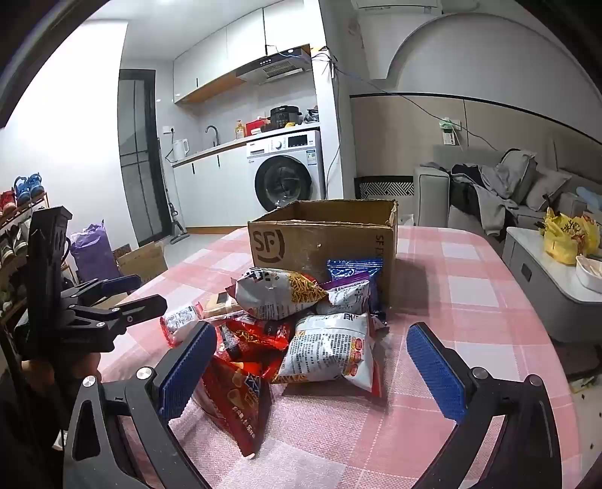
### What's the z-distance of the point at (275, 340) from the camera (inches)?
9.6 inches

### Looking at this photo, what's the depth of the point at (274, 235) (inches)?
13.9 inches

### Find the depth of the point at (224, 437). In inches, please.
6.2 inches

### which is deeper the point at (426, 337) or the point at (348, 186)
The point at (348, 186)

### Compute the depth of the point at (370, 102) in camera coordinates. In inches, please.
81.1 inches

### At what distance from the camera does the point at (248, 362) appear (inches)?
9.6 inches

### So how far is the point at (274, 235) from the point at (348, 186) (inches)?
80.8 inches

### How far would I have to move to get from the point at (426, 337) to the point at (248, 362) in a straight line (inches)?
8.5 inches

